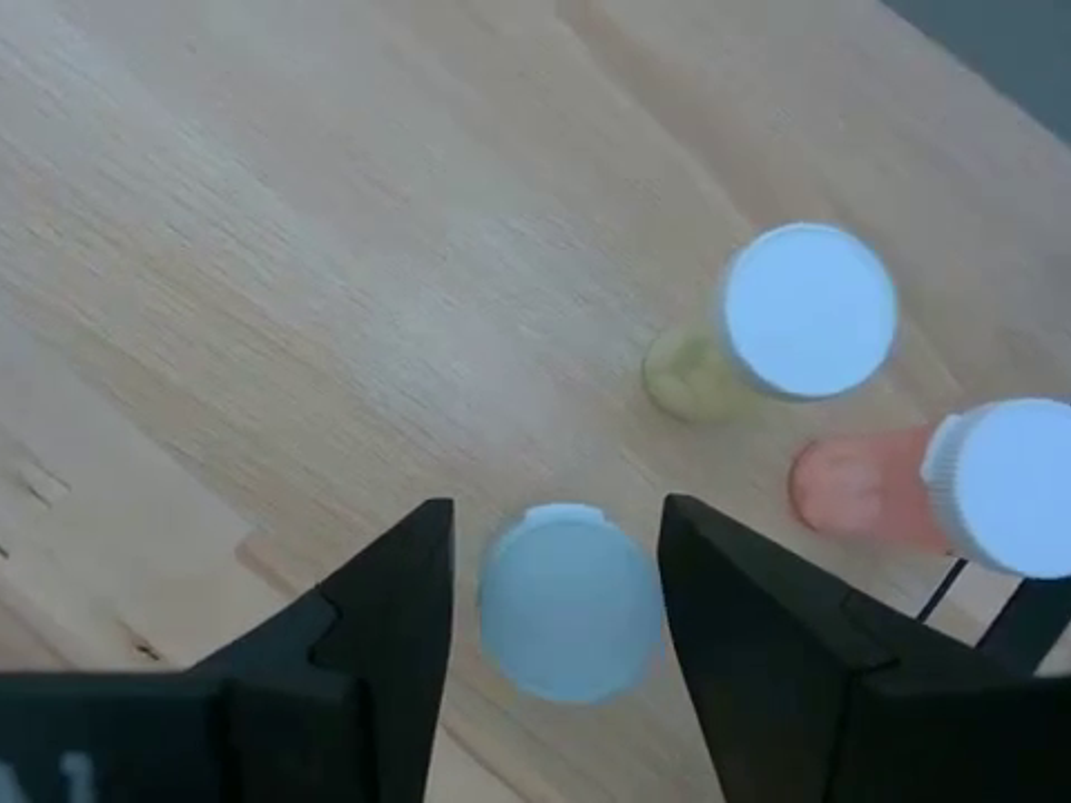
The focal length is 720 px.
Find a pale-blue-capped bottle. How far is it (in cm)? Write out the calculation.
Location: (565, 601)
Edges: (571, 505), (571, 703)
Apparent size = 703 - 505 = 198 px
Actual size ~ 2.7 cm
Distance = focal length * actual size / apparent size = 720 * 2.7 / 198 = 9.8 cm
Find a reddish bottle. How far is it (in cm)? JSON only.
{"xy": [985, 485], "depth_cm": 10.5}
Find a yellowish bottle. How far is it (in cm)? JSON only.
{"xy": [784, 324], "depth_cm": 10.5}
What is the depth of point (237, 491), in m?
0.163
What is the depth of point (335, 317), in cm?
16.6
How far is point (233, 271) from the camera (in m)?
0.167
